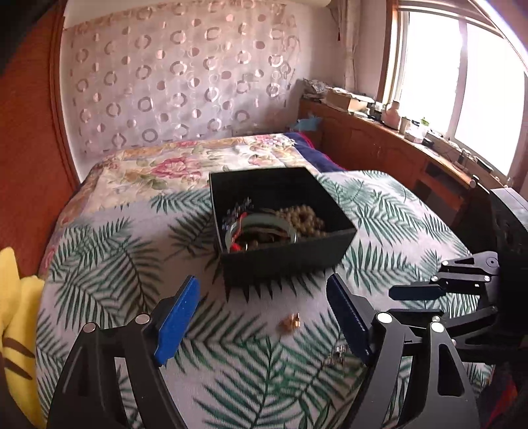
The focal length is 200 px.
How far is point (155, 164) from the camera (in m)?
0.981
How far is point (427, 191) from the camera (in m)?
0.970
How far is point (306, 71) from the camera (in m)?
1.697
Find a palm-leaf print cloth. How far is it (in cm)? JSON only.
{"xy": [233, 373], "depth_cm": 12.7}
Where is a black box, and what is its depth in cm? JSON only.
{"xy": [270, 188], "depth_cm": 26.1}
